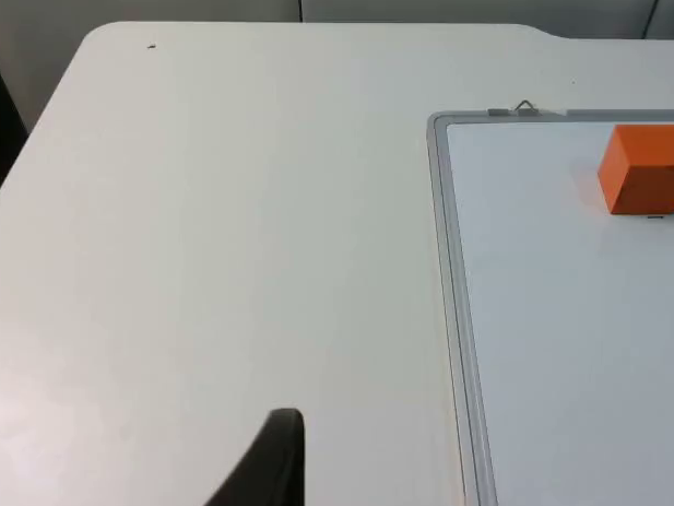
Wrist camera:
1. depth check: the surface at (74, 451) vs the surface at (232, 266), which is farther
The surface at (232, 266).
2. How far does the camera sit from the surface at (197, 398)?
43.1 centimeters.
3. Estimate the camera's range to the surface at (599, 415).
41.7 centimeters.
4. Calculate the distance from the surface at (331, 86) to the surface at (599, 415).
40.5 centimeters.
